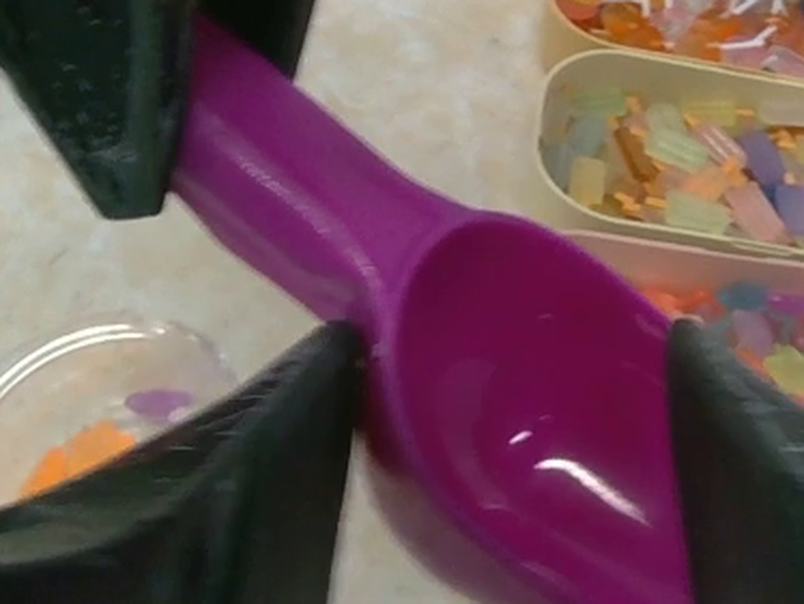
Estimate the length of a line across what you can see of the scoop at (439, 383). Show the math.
Actual size ≈ 4.8 cm
Endpoints: (376, 488), (536, 226)
Size in the image = sqrt((536 - 376)^2 + (488 - 226)^2) = 307 px
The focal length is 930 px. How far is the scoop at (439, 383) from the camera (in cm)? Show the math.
Distance = focal length * actual size / size in the image = 930 * 4.8 / 307 = 14.5 cm
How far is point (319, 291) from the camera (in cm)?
14.1
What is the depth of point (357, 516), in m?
0.320
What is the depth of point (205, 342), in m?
0.353
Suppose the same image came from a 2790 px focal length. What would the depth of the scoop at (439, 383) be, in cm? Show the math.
Distance = focal length * actual size / size in the image = 2790 * 4.8 / 307 = 43.6 cm
